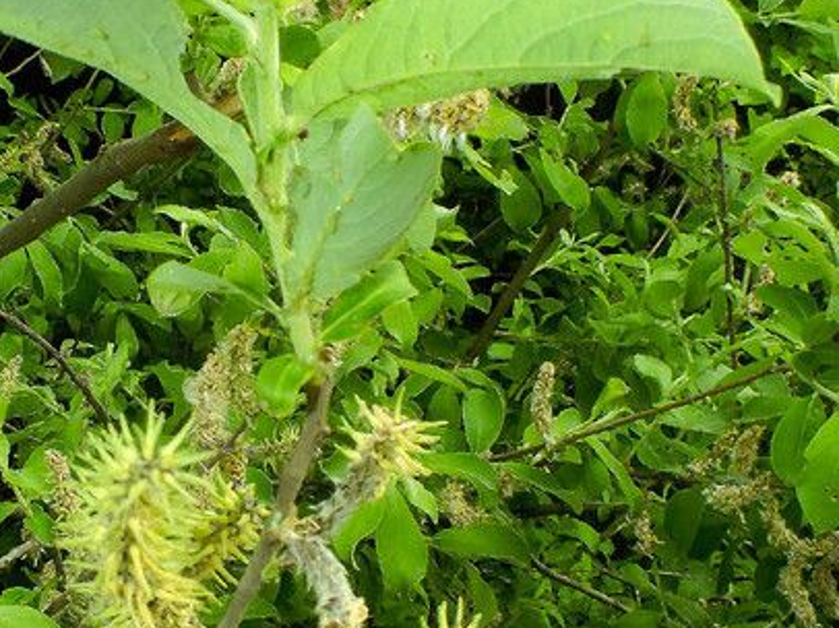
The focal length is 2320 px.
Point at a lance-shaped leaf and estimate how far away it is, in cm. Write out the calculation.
Position in the image: (527, 25)
Endpoints: (308, 67), (730, 9)
Size in pixels = √((730 − 308)² + (67 − 9)²) = 426 px
True size ≈ 5.8 cm
Depth = focal length × true size / size in pixels = 2320 × 5.8 / 426 = 31.6 cm
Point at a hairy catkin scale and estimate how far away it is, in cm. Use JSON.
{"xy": [135, 564], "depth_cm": 31.3}
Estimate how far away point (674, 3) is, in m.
0.304
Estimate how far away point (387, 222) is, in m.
0.328
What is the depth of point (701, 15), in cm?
30.4
